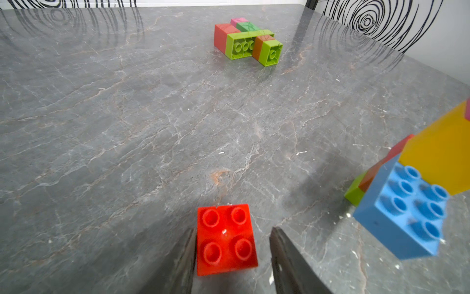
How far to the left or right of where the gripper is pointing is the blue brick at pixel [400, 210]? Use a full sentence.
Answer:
The left-right offset of the blue brick at pixel [400, 210] with respect to the end effector is 0.090m to the right.
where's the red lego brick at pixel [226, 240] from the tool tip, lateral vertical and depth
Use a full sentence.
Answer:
In gripper coordinates, the offset from the fingertips to the red lego brick at pixel [226, 240] is 0.004m to the left, 0.007m up and 0.005m back.
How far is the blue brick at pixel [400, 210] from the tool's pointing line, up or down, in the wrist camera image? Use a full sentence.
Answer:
The vertical component of the blue brick at pixel [400, 210]'s offset from the gripper axis, in the wrist image, is 0.020m up.
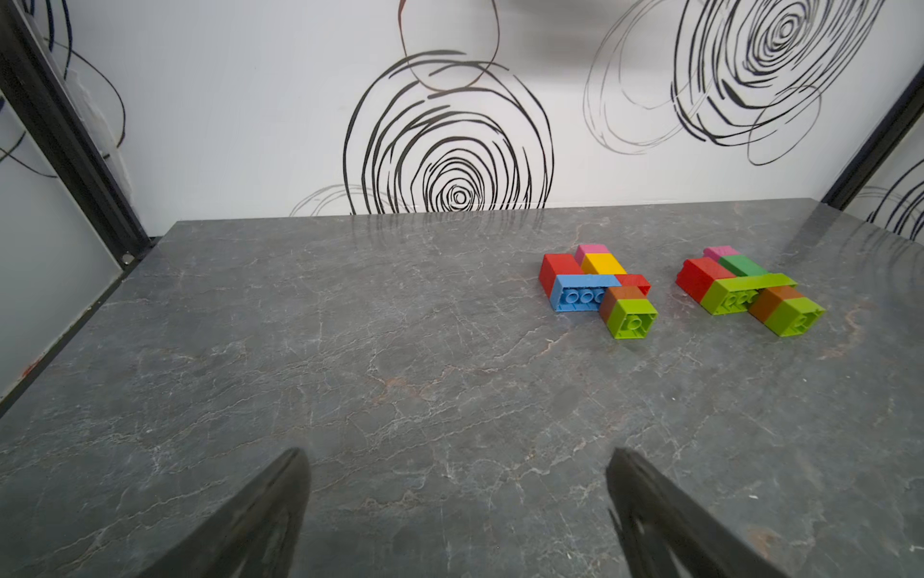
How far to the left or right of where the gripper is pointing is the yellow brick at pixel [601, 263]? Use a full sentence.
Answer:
The left-right offset of the yellow brick at pixel [601, 263] with respect to the end effector is 0.157m to the right.
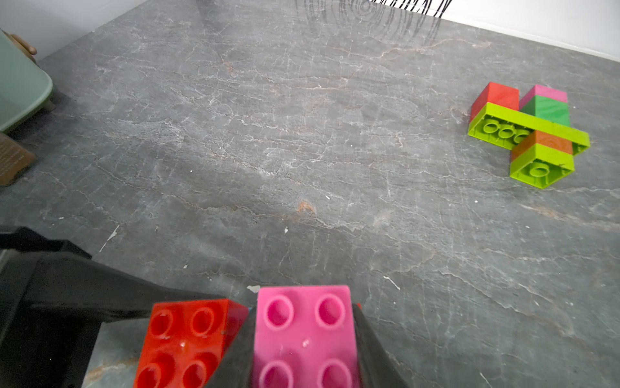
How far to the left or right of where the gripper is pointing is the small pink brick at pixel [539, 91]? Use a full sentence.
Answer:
The left-right offset of the small pink brick at pixel [539, 91] with respect to the end effector is 0.271m to the right.
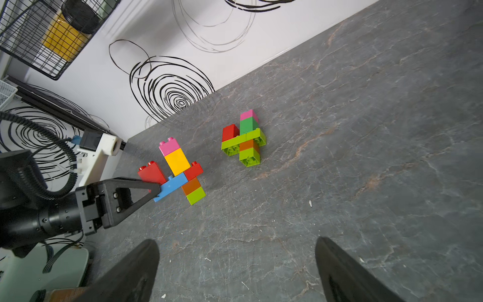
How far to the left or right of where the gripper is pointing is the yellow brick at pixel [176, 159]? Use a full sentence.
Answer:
The left-right offset of the yellow brick at pixel [176, 159] with respect to the end effector is 0.110m to the left.
